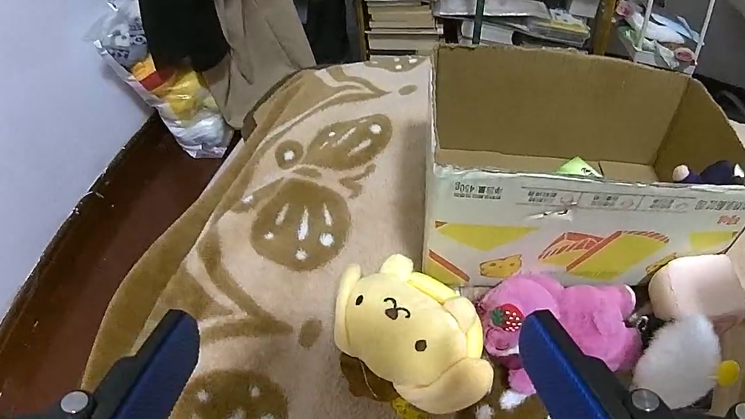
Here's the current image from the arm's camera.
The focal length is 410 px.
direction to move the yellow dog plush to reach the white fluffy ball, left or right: right
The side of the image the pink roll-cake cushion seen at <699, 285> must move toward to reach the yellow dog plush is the left.
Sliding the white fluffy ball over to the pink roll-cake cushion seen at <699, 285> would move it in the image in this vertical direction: up.
